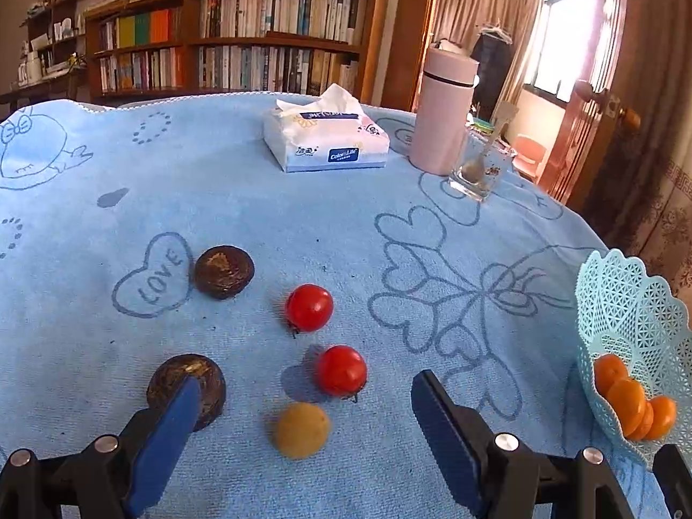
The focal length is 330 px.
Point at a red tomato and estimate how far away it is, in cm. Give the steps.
Location: (342, 370)
Endpoints: (313, 371), (367, 371)
Size in the image = 367 - 313 = 54 px
Physical size: about 2.8 cm
Distance from the camera = focal length * physical size / size in the image = 330 * 2.8 / 54 = 17.1 cm
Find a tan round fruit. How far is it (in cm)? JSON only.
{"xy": [301, 429], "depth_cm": 14.0}
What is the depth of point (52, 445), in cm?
12.4
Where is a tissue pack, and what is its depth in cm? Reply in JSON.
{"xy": [326, 140], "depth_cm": 31.7}
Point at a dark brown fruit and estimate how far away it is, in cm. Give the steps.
Location: (223, 272)
Endpoints: (201, 292), (243, 250)
Size in the image = sqrt((243 - 201)^2 + (292 - 250)^2) = 59 px
Physical size: about 3.8 cm
Distance from the camera = focal length * physical size / size in the image = 330 * 3.8 / 59 = 21.3 cm
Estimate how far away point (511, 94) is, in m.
3.08
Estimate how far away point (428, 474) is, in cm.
14.4
